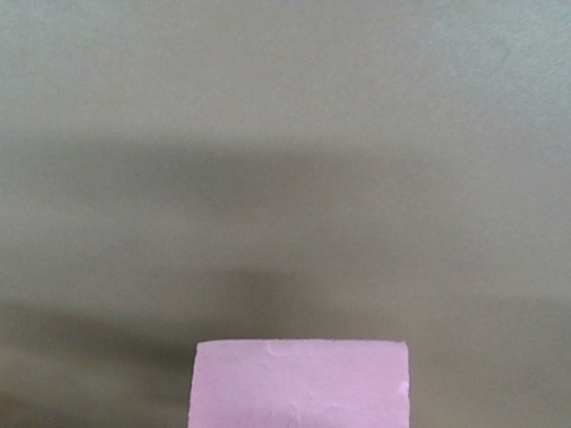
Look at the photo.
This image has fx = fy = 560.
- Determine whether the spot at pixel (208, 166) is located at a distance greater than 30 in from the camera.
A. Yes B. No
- B
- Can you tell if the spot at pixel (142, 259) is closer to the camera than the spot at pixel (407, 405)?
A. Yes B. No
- B
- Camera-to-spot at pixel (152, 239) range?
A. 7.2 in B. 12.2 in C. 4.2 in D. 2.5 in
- B
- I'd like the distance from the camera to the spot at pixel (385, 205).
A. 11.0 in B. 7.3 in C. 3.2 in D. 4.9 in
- A
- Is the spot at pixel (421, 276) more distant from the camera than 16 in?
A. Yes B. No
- B
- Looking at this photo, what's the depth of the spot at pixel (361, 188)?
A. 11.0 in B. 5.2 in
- A
